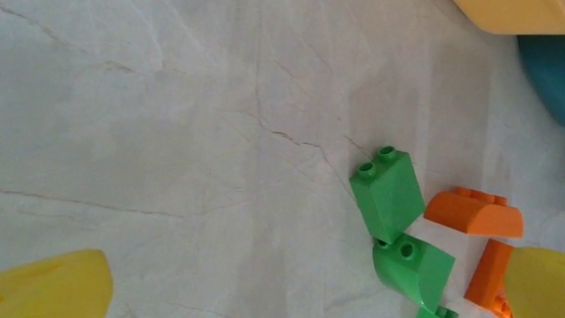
Prompt: To line the green lego @ (386, 189) up vertically with the curved orange lego @ (472, 211) in the picture, must the green lego @ (386, 189) slide to the left?
Response: no

Prompt: Assuming grippers parked at each side edge of the image and the closer one picks things up, will the right gripper pick up the curved orange lego @ (472, 211)?
Response: yes

